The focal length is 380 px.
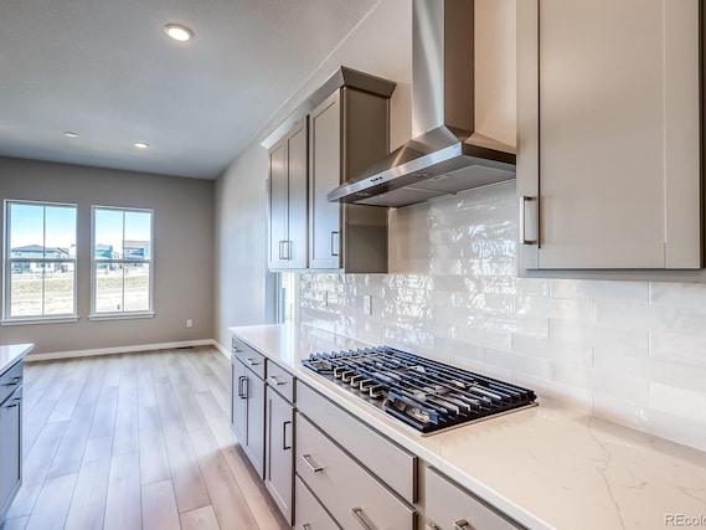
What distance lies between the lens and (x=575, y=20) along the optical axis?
1041 mm

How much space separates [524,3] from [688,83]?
0.58 meters

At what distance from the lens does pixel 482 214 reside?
66.3 inches

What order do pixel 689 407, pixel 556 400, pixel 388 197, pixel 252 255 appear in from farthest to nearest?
pixel 252 255 → pixel 388 197 → pixel 556 400 → pixel 689 407

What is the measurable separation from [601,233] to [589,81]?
15.8 inches

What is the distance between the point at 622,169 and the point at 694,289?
449 mm

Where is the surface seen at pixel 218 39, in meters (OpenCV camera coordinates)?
(-0.92, -1.55, 2.59)

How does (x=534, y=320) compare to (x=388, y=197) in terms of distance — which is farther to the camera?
(x=388, y=197)

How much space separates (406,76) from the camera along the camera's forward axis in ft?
7.11

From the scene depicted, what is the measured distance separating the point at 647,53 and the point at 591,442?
3.32 ft

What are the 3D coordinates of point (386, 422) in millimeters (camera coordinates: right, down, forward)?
(105, 500, 1205)

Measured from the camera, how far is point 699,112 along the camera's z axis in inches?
31.6

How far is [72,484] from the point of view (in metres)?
2.43

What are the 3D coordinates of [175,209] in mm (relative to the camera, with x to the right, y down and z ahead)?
(-3045, -957, 6453)

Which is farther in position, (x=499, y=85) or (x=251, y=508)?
(x=251, y=508)

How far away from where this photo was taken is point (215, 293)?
666 centimetres

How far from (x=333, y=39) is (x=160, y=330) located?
217 inches

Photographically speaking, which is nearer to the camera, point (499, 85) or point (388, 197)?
point (499, 85)

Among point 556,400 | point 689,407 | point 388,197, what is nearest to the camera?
point 689,407

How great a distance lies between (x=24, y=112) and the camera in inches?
148

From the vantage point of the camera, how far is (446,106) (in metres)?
1.67

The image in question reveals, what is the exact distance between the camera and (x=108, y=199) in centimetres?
592

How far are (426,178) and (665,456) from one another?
1124mm
